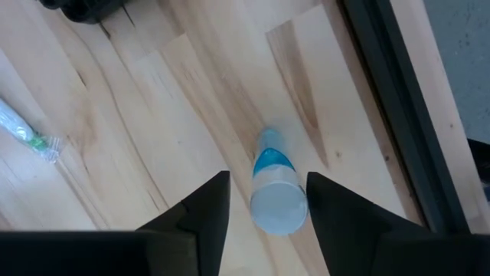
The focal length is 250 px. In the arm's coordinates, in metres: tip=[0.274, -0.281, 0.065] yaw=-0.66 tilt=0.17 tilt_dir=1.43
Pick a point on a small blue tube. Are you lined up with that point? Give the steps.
Small blue tube: at (273, 195)
Where the gripper would land: (269, 180)
Offset right in the picture ≈ 0.001 m
Offset up in the picture ≈ -0.002 m
Picture right, in the arm's axes = (cos(yaw), sin(yaw)) = (cos(-0.66), sin(-0.66)) = (0.790, -0.613)
Picture up, in the arm's axes = (-sin(yaw), cos(yaw)) = (0.613, 0.790)
Move = offset right × picture right + offset up × picture up = 0.001 × (0.790, -0.613) + (-0.002) × (0.613, 0.790) = (0.000, -0.002) m
Target = tip + move = (0.274, -0.281) + (0.000, -0.002) = (0.274, -0.283) m
Distance to move = √(0.000² + (-0.002)²) = 0.002 m
Lined up (within 0.02 m)? 0.002 < 0.02, so yes
